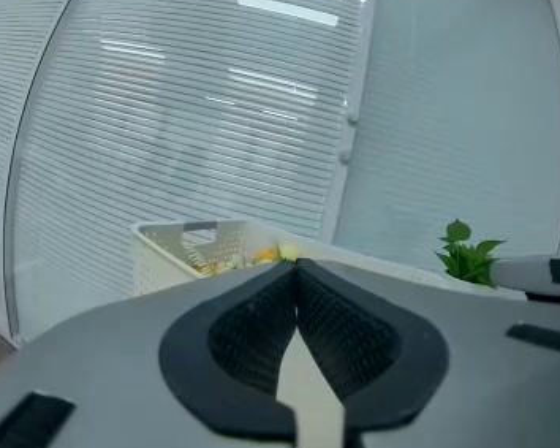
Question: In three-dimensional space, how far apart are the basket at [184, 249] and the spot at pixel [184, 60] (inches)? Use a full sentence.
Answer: The real-world distance between the basket at [184, 249] and the spot at pixel [184, 60] is approximately 21.3 in.

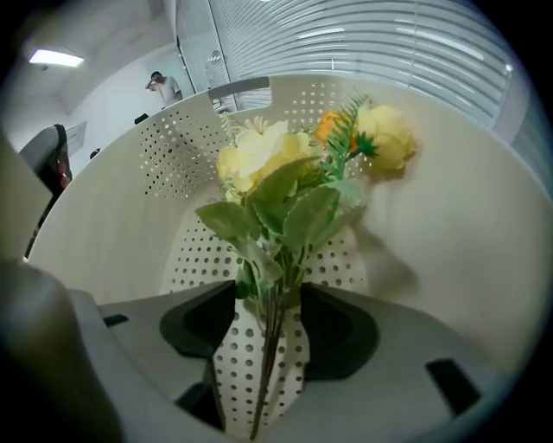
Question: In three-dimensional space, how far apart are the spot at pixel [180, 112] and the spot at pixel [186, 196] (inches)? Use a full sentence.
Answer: The real-world distance between the spot at pixel [180, 112] and the spot at pixel [186, 196] is approximately 4.9 in.

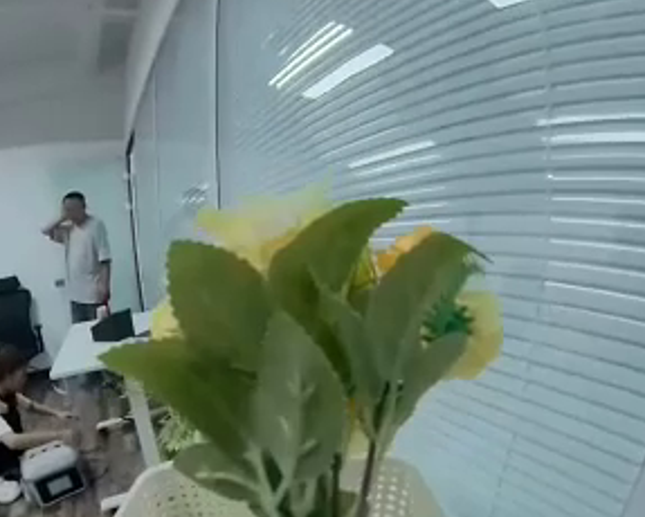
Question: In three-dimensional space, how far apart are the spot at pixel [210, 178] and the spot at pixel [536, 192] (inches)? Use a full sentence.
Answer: The real-world distance between the spot at pixel [210, 178] and the spot at pixel [536, 192] is approximately 41.2 in.

